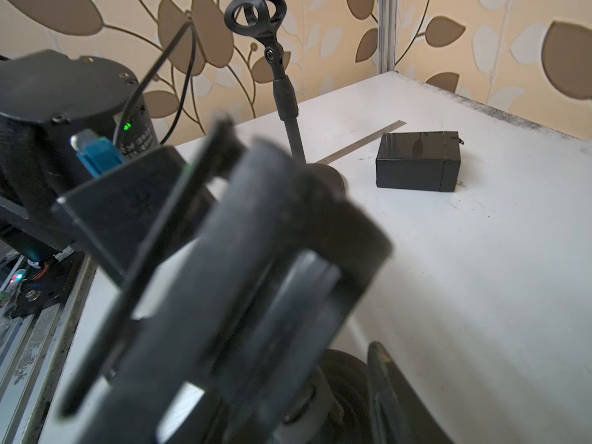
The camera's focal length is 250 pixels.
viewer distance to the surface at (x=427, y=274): 24.9 centimeters
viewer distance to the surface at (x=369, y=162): 39.8 centimeters
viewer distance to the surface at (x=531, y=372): 18.0 centimeters
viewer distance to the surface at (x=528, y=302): 21.1 centimeters
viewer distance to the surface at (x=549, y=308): 20.4 centimeters
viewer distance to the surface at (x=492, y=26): 40.7 centimeters
